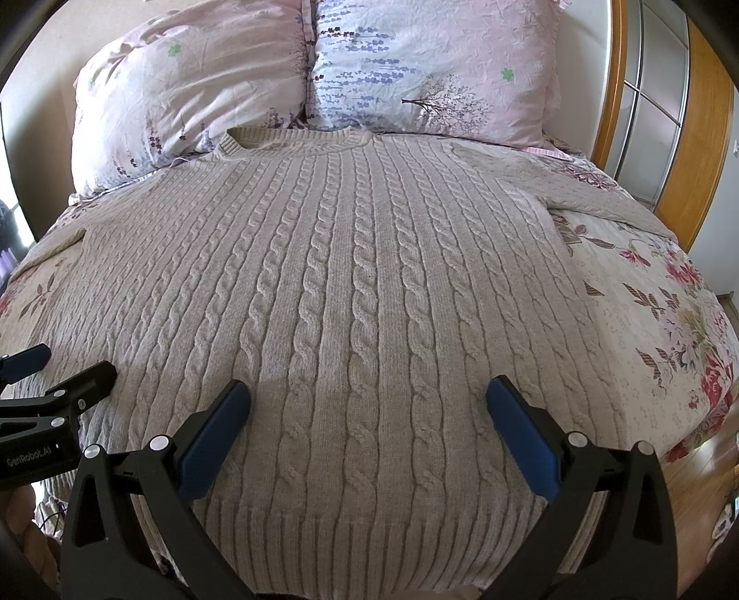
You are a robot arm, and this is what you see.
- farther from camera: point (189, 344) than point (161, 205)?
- No
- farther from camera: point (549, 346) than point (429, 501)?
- Yes
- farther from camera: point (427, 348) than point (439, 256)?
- No
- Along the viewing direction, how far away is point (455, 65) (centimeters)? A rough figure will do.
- Roughly 30 cm.
